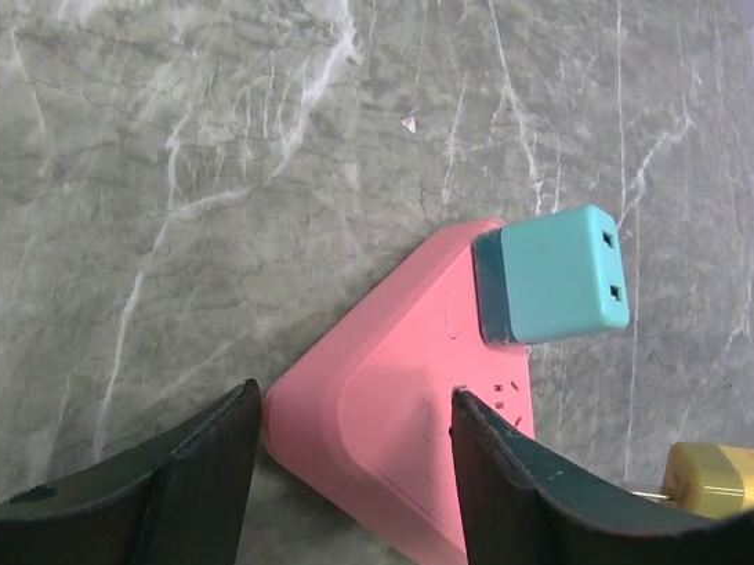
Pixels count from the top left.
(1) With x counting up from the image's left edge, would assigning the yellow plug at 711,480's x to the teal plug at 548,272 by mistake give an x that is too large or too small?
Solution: Too large.
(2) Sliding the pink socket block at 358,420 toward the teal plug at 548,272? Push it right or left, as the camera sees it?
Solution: Right.
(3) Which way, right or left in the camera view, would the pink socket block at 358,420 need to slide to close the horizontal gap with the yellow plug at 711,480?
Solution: Right.
